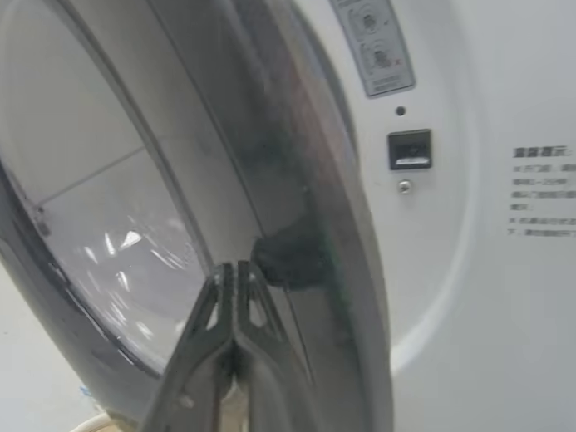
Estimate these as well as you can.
How far away does point (361, 81) sit from the point where this was shot?
(1) 15 inches (2) 9 inches (3) 25 inches
Answer: 2
Could you tell me how far apart point (521, 258) and point (518, 41) really are?
(1) 2 inches (2) 4 inches
Answer: 2
Depth check: is point (518, 41) in front of point (419, 370) from the camera's point of view?
(1) Yes (2) No
Answer: 1
Ranking point (543, 90) and point (472, 223) by distance from the camera, which comes out farther?
(1) point (543, 90) (2) point (472, 223)
Answer: 2
Give the depth of point (571, 84) relative to the camera.
(1) 7 inches (2) 3 inches (3) 14 inches
Answer: 1
Looking at this photo, what's the depth of point (521, 258)?
(1) 6 inches (2) 9 inches
Answer: 2
Work out how far point (543, 90) is from point (472, 223). A rough figure will do.
Answer: 3 inches
